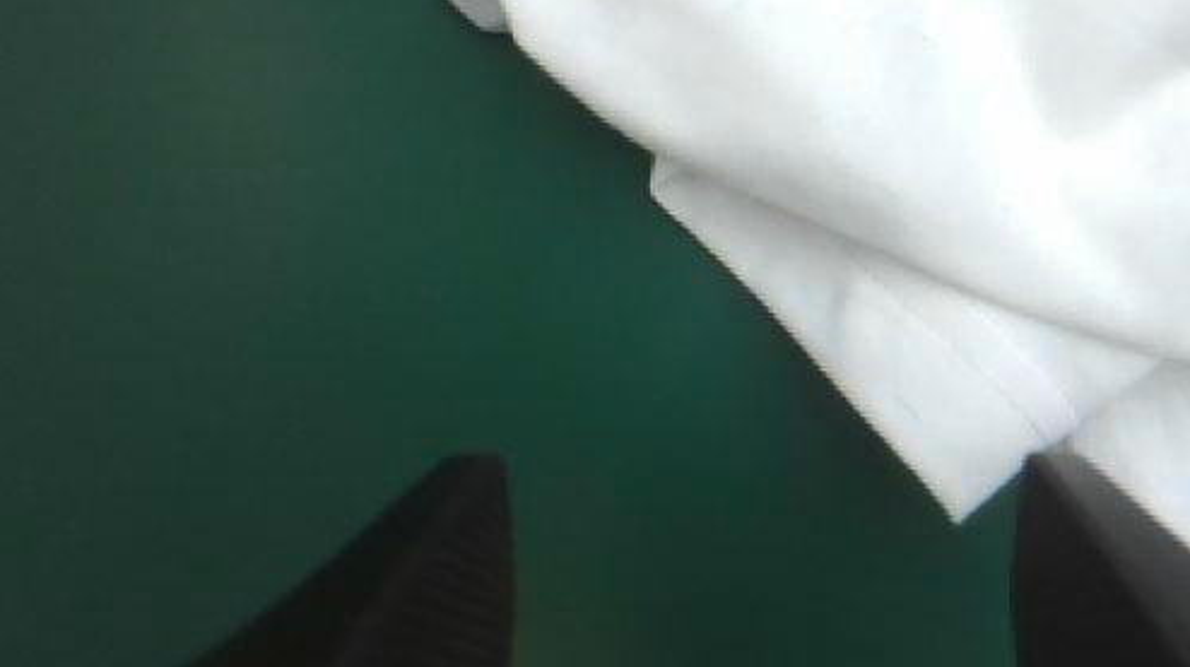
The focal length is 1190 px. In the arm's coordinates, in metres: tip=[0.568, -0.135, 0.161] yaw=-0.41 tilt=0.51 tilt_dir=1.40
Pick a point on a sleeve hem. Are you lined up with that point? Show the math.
Sleeve hem: at (962, 403)
Where the gripper would land: (829, 478)
Offset right in the picture: about 0.021 m
Offset up in the picture: about 0.011 m
Picture right, in the arm's axes = (cos(yaw), sin(yaw)) = (cos(-0.41), sin(-0.41)) = (0.917, -0.399)
Picture up, in the arm's axes = (-sin(yaw), cos(yaw)) = (0.399, 0.917)
Move = offset right * picture right + offset up * picture up = 0.021 * (0.917, -0.399) + 0.011 * (0.399, 0.917) = (0.024, 0.002) m
Target = tip + move = (0.568, -0.135) + (0.024, 0.002) = (0.592, -0.133) m
Distance to move = sqrt(0.024^2 + 0.002^2) = 0.024 m
Lined up (within 0.02 m)? 0.024 >= 0.02, so no
